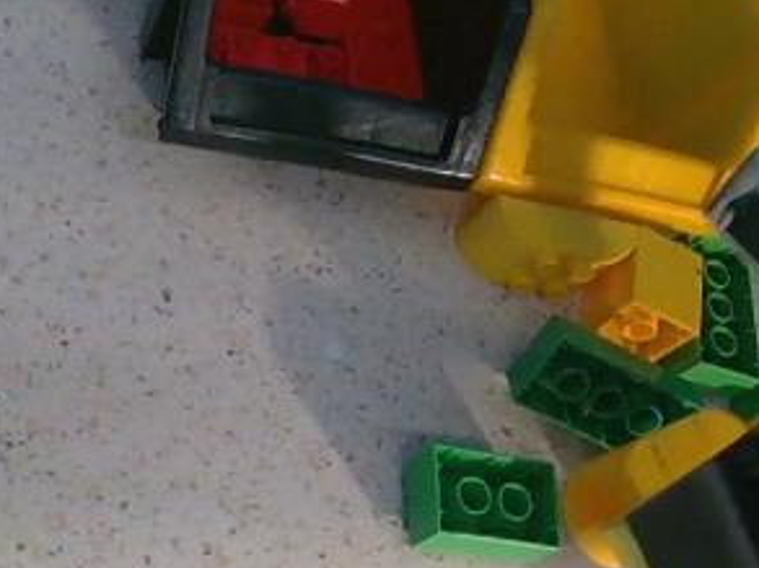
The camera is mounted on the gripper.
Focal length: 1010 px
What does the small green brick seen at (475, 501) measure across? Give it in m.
0.036 m
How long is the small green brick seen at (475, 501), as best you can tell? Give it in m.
0.053 m
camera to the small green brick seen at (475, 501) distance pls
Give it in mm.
340 mm
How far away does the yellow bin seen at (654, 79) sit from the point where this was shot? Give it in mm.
448 mm
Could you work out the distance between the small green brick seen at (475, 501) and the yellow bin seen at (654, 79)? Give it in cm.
23.6 cm
